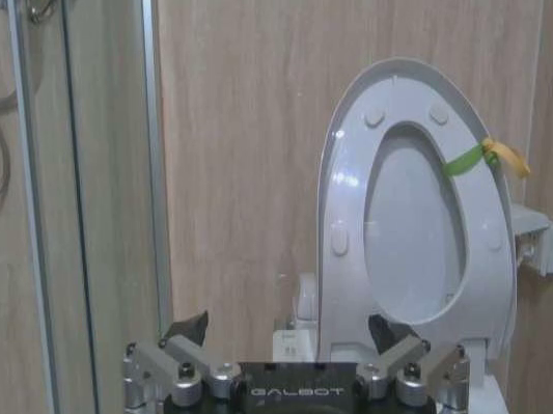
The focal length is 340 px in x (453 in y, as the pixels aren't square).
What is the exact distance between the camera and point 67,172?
2.089 ft

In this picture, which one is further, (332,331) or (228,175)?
(228,175)

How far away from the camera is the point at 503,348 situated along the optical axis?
0.68 meters

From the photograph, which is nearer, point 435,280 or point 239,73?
point 435,280

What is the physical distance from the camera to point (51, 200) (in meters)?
0.62

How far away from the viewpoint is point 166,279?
3.315 feet

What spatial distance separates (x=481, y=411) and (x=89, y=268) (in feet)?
2.68

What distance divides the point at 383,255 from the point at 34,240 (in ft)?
2.21

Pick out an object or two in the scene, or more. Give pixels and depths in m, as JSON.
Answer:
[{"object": "raised lid", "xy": [413, 214], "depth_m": 0.723}]

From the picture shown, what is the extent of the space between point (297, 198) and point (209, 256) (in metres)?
0.30

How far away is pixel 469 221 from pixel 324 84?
0.48m

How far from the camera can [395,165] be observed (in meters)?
0.72

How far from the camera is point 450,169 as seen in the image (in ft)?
2.21

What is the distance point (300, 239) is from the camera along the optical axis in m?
1.02

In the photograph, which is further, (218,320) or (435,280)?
(218,320)

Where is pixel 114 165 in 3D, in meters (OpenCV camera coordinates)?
(-0.379, -0.073, 0.787)

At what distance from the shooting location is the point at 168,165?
99.6 cm

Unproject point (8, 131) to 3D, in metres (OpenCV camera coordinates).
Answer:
(-0.762, -0.161, 0.955)
